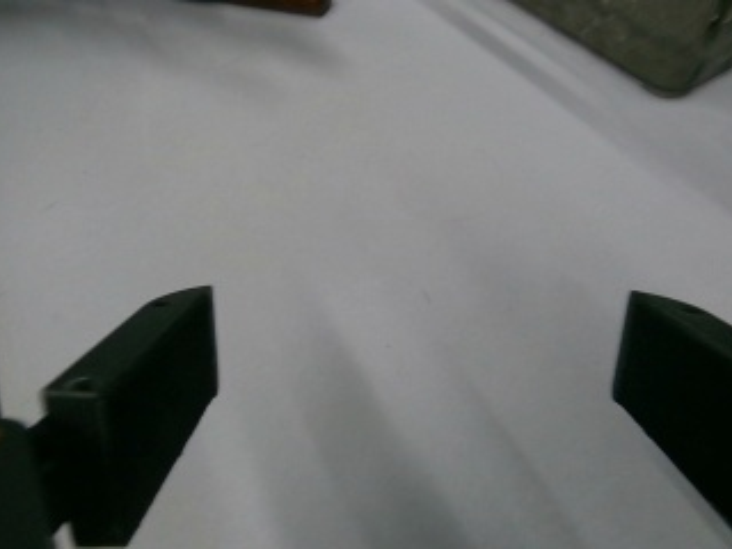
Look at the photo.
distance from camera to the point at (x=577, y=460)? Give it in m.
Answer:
0.127 m
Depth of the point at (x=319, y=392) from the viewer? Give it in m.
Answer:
0.145 m
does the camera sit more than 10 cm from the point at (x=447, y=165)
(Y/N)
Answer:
Y
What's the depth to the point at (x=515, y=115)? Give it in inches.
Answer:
7.8 in
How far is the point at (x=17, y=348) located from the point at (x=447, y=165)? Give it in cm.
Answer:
16.4 cm
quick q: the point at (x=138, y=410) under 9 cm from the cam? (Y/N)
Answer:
Y
